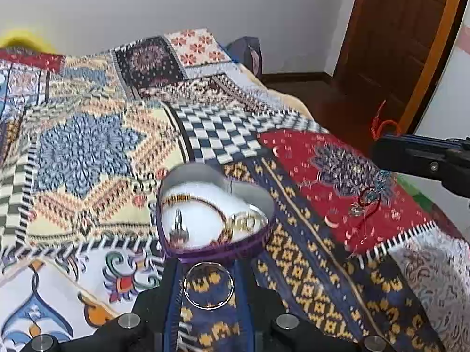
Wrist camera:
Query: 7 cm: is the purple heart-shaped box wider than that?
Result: Yes
